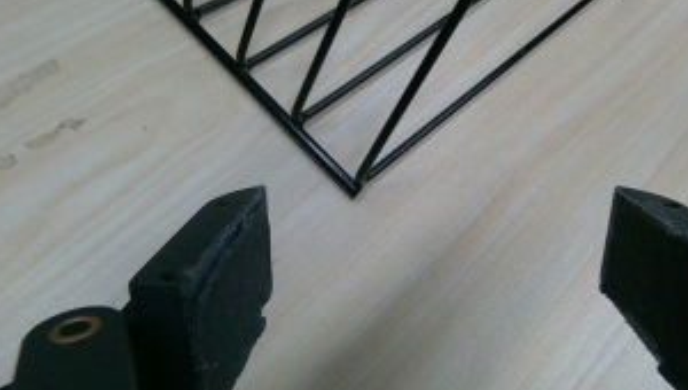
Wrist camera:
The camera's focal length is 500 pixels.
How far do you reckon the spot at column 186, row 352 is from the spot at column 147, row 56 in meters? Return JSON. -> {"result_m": 0.151}
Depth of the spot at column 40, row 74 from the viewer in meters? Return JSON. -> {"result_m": 0.187}
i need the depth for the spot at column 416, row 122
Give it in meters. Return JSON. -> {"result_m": 0.187}
